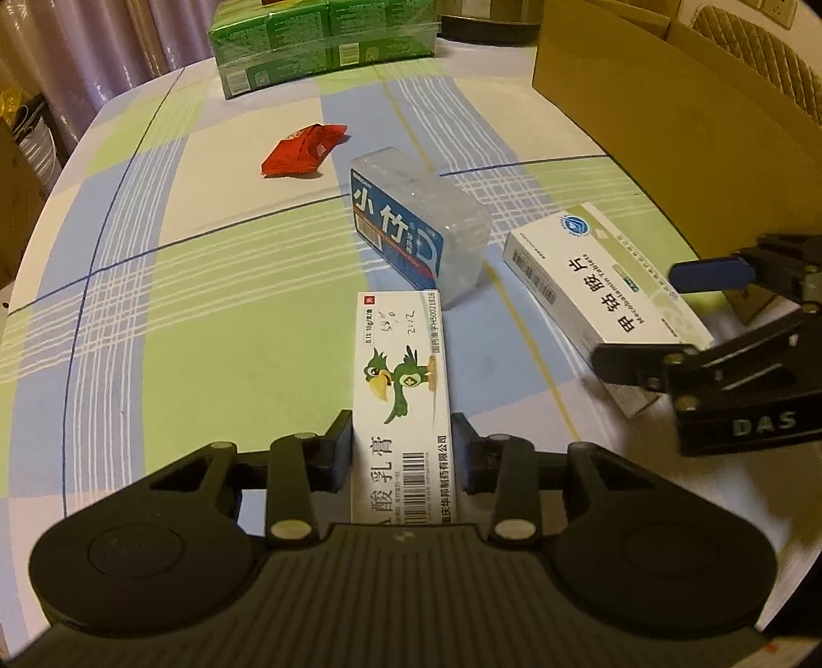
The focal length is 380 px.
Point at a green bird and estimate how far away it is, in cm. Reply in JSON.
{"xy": [409, 374], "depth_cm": 15.2}
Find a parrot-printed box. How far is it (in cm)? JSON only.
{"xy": [404, 458], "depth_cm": 13.6}
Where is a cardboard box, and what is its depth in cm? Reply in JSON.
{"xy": [603, 293], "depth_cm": 17.9}
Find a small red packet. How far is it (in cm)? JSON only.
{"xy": [303, 149], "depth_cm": 25.8}
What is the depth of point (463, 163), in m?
0.275
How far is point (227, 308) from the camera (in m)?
0.211
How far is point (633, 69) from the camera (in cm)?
20.9
